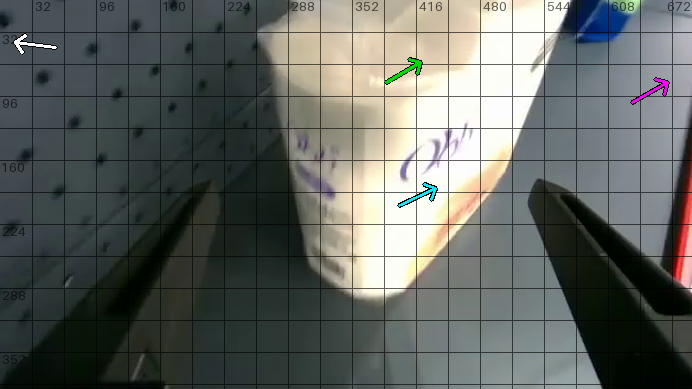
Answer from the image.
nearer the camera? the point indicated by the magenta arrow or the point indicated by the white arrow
The point indicated by the white arrow is nearer the lens.
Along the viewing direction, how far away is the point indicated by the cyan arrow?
Looks like 17.9 centimeters.
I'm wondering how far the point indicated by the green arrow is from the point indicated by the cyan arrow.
My estimate is 5.9 centimeters.
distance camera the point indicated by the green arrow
14.1 centimeters or so.
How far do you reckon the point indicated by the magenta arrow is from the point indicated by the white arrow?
Just about 48.5 centimeters.
